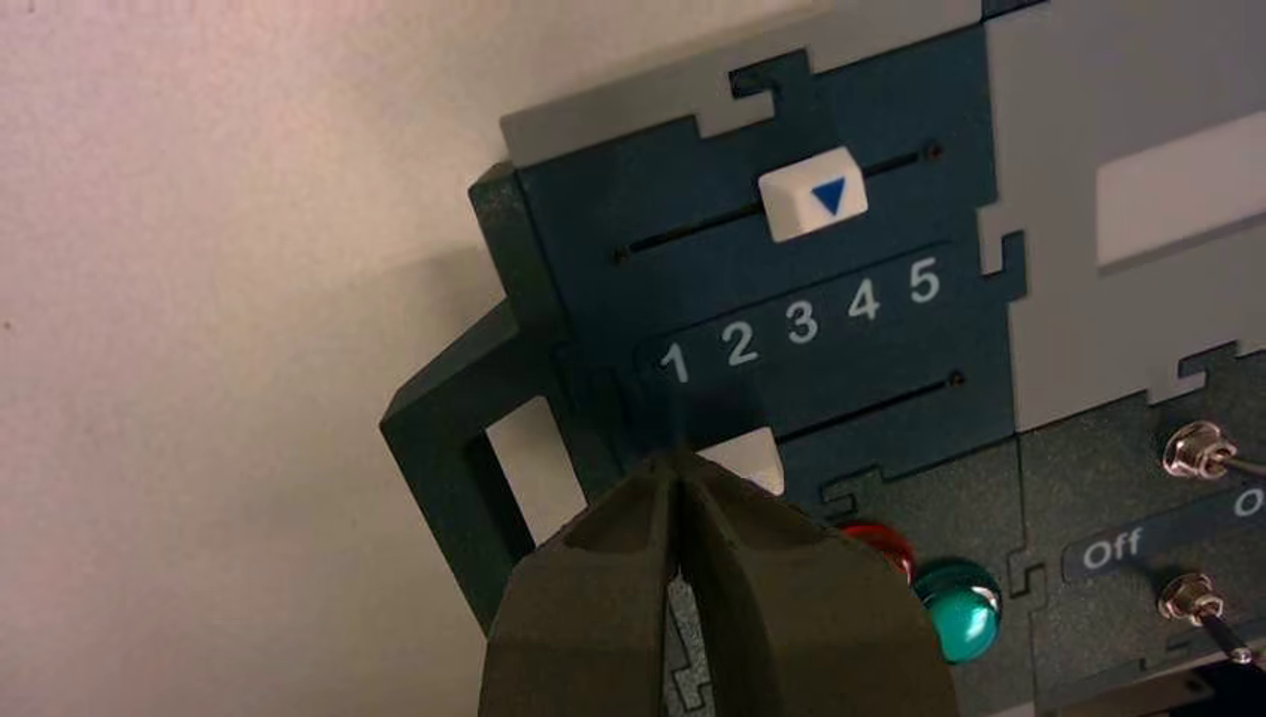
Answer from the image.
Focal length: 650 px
Measure the width of the twin top slider at <811, 196> from the image. Tell me briefly.
=> The span of the twin top slider at <811, 196> from edge to edge is 19 mm.
Could you estimate how far the bottom slider at <751, 453> is from the camera? Tell me briefly.
=> The camera sees the bottom slider at <751, 453> at a depth of 146 mm.
the depth at the twin top slider at <811, 196>? Tell me briefly.
=> The camera is separated from the twin top slider at <811, 196> by 121 mm.
